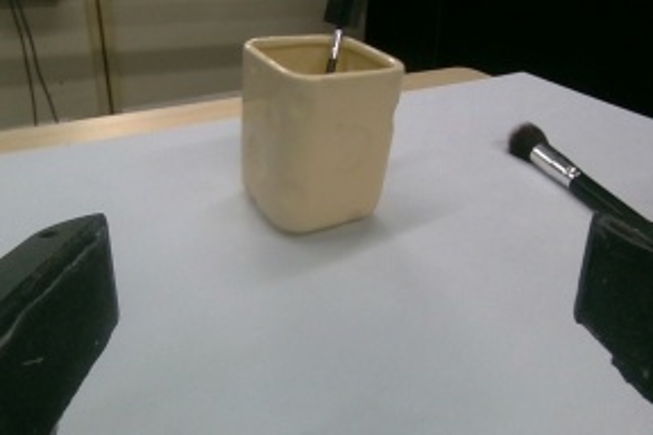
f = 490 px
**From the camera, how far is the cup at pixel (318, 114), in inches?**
10.7 inches

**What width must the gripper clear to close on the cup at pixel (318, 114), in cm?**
9.4 centimetres

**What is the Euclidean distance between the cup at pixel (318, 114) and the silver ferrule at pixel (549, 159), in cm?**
25.3 centimetres

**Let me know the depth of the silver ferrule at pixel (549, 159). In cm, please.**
42.1 centimetres

